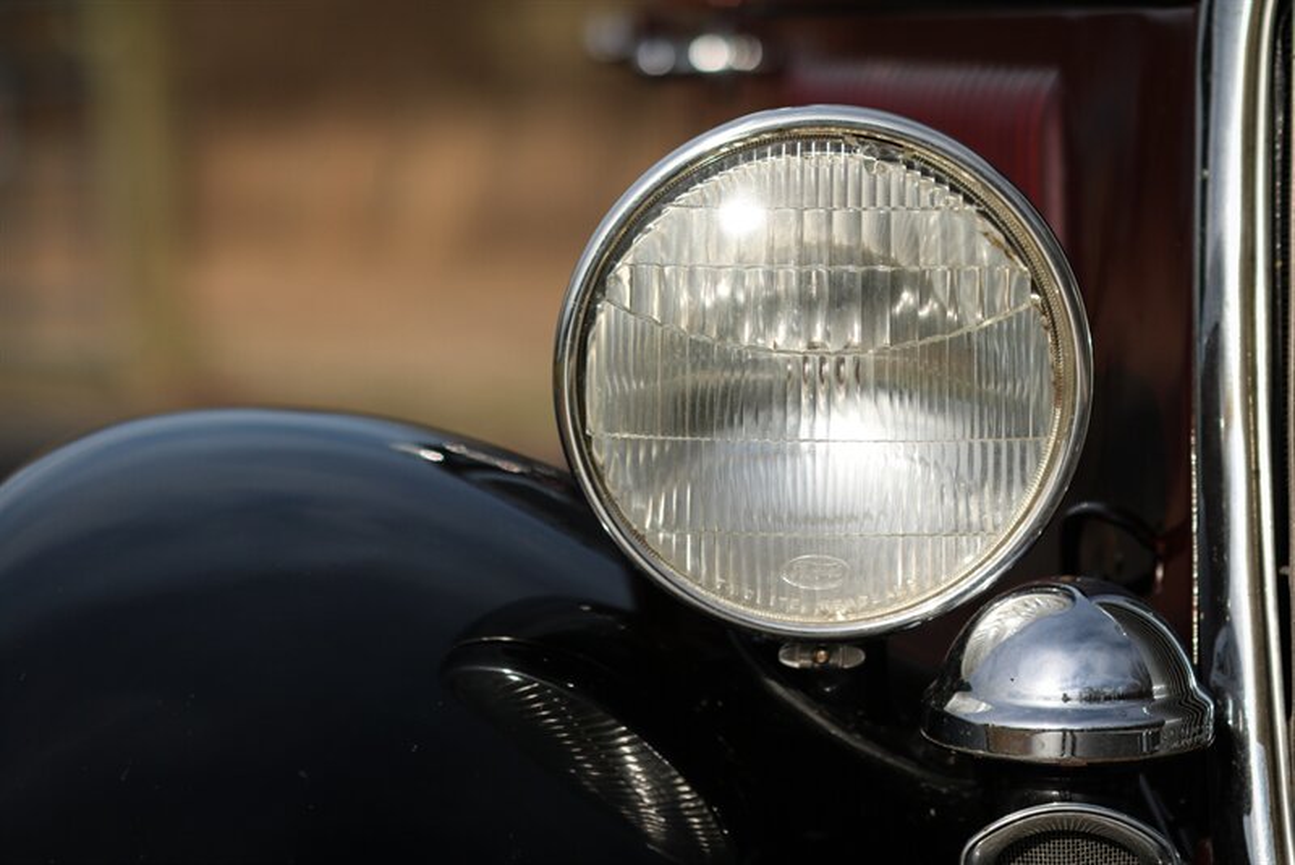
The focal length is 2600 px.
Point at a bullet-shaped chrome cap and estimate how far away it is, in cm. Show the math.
Location: (1069, 679)
Edges: (939, 679), (1201, 689)
Span in pixels = √((1201 − 939)² + (689 − 679)²) = 262 px
Physical span ≈ 10.3 cm
Depth = focal length × physical span / span in pixels = 2600 × 10.3 / 262 = 102.2 cm
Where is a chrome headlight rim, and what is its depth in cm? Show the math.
Location: (976, 193)
Edges: (559, 319), (1088, 363)
Span in pixels = √((1088 − 559)² + (363 − 319)²) = 531 px
Physical span ≈ 21.4 cm
Depth = focal length × physical span / span in pixels = 2600 × 21.4 / 531 = 104.8 cm
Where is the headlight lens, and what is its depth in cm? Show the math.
Location: (824, 371)
Edges: (567, 303), (1082, 434)
Span in pixels = √((1082 − 567)² + (434 − 303)²) = 531 px
Physical span ≈ 21.8 cm
Depth = focal length × physical span / span in pixels = 2600 × 21.8 / 531 = 106.7 cm
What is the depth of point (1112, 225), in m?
1.358
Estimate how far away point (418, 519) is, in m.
1.164
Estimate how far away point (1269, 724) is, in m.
1.080
